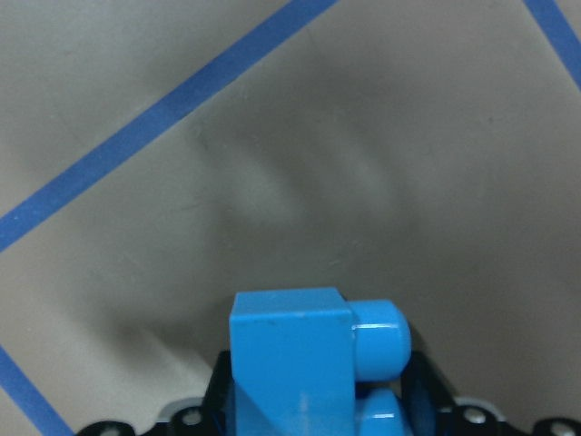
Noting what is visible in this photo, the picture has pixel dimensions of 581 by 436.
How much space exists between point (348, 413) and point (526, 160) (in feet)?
0.37

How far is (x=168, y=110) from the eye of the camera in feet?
0.50

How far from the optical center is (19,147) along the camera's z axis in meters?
0.15

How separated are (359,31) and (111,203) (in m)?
0.11

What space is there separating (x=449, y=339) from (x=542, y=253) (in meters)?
0.05

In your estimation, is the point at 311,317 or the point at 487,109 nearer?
the point at 311,317

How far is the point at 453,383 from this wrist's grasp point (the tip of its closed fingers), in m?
0.05

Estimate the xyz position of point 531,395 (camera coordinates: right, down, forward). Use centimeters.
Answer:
(9.5, 7.0, 16.7)

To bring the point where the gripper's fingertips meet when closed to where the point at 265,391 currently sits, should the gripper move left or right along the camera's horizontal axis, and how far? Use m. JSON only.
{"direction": "left", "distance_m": 0.021}

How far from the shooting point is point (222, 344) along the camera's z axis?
0.521 feet

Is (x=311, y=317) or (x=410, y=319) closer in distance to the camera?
(x=311, y=317)

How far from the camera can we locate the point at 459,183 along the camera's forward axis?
0.520 ft

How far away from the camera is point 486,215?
16.0 centimetres

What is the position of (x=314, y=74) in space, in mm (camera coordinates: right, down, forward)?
(8, -53, 153)

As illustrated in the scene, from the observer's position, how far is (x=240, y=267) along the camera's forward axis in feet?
0.51

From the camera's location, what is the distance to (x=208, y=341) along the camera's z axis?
15.8cm

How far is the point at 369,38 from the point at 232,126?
0.06m

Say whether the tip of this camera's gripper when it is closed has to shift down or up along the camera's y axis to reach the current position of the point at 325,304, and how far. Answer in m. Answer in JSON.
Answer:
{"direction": "up", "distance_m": 0.030}

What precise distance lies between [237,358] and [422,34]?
13.0 cm

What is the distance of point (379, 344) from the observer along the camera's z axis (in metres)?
0.14

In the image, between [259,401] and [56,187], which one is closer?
[259,401]

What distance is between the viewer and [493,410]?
11.2cm

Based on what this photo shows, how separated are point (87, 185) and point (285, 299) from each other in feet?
0.27

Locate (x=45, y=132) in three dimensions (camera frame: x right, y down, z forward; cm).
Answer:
(-8.8, -3.1, 14.9)

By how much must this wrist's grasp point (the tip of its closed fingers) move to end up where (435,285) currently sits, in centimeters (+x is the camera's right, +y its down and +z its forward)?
(4.2, -3.2, 0.1)
